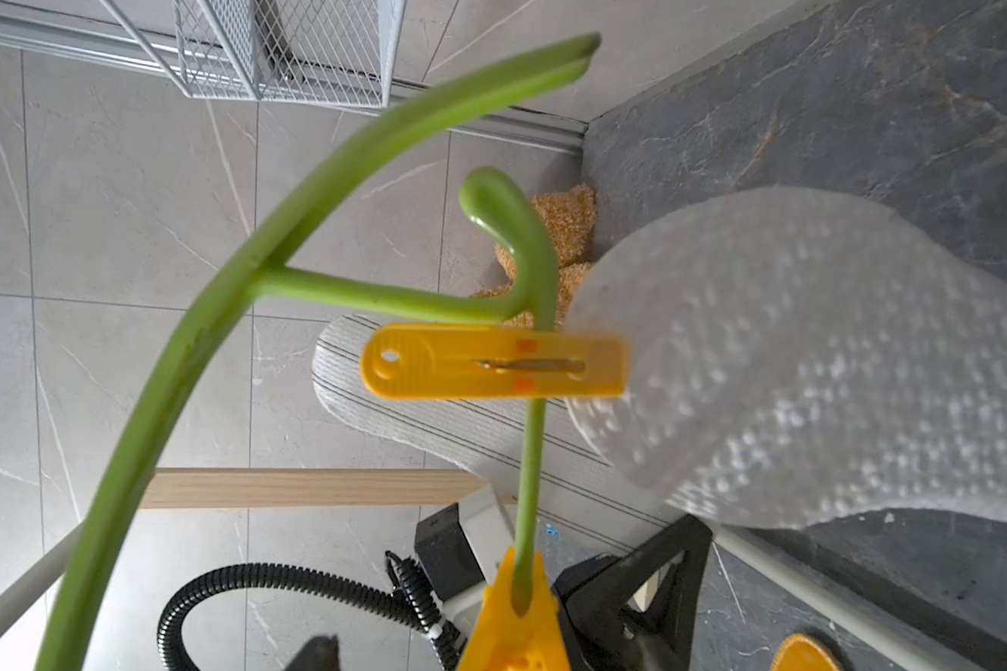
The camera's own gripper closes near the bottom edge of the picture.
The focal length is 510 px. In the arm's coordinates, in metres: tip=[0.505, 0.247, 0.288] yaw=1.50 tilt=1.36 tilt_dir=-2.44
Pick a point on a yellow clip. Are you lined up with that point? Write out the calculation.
Yellow clip: pixel (422, 360)
Going straight down, the gripper lands at: (556, 658)
Gap right in the image ~ 0.011 m (measured in the arm's xy plane; from this camera angle, the point appears left of the landing spot)
Gap up in the image ~ 0.050 m
Image right, in the arm's axes = (cos(yaw), sin(yaw)) = (cos(1.50), sin(1.50)) = (0.071, 0.997)
Image up, in the arm's axes = (-sin(yaw), cos(yaw)) = (-0.997, 0.071)
Move = gap right * image right + gap up * image up = 0.011 * (0.071, 0.997) + 0.050 * (-0.997, 0.071) = (-0.049, 0.015) m
Goal = tip + move = (0.505, 0.247) + (-0.049, 0.015) = (0.456, 0.262) m
Length of the move = sqrt((-0.049)**2 + 0.015**2) = 0.051 m
Lined up (within 0.02 m)? 0.051 >= 0.02, so no
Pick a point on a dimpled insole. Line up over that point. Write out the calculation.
Dimpled insole: pixel (848, 376)
Going straight down, the gripper lands at: (556, 658)
Gap right in the image ~ 0.017 m
Gap up in the image ~ 0.055 m
Image right, in the arm's axes = (cos(yaw), sin(yaw)) = (cos(1.50), sin(1.50)) = (0.071, 0.997)
Image up, in the arm's axes = (-sin(yaw), cos(yaw)) = (-0.997, 0.071)
Move = gap right * image right + gap up * image up = 0.017 * (0.071, 0.997) + 0.055 * (-0.997, 0.071) = (-0.054, 0.021) m
Goal = tip + move = (0.505, 0.247) + (-0.054, 0.021) = (0.451, 0.268) m
Length of the move = sqrt((-0.054)**2 + 0.021**2) = 0.058 m
Lined up before moving (within 0.02 m)? 0.058 >= 0.02, so no
